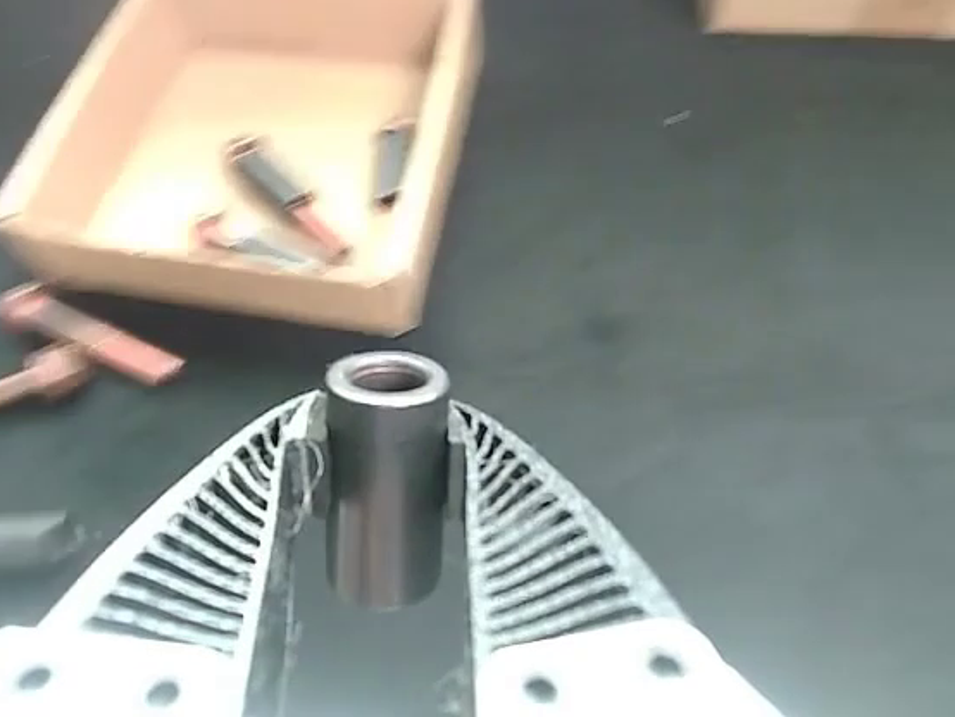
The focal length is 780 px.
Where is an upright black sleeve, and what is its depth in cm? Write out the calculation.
Location: (383, 459)
Edges: (387, 352), (387, 609)
Apparent size = 609 - 352 = 257 px
Physical size ≈ 4.1 cm
Distance = focal length · physical size / apparent size = 780 · 4.1 / 257 = 12.4 cm
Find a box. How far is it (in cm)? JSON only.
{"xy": [254, 147], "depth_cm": 34.3}
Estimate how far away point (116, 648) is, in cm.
7.7
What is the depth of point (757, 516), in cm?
25.1
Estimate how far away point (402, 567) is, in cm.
12.4
